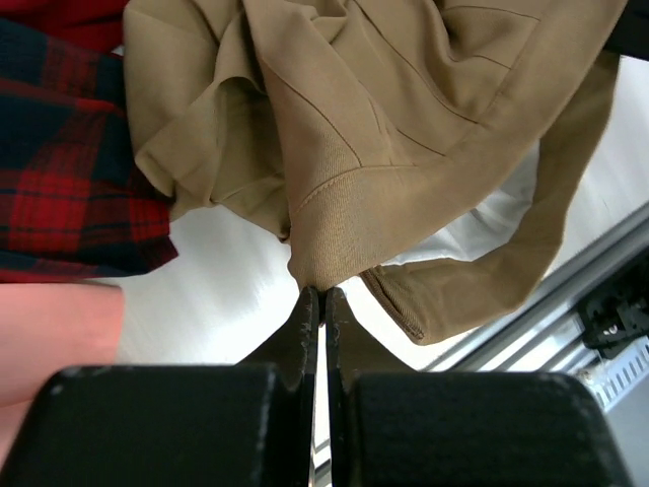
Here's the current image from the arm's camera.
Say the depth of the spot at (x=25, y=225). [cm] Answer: 21.3cm
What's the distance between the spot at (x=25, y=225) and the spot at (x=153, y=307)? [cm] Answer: 10.9cm
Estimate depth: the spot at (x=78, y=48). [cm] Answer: 22.3cm
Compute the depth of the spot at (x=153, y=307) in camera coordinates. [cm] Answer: 29.9cm
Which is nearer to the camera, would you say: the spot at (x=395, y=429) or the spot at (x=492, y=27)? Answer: the spot at (x=395, y=429)
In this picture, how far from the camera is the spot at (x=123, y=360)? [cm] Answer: 28.9cm
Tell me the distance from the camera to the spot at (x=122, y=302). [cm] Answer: 28.4cm
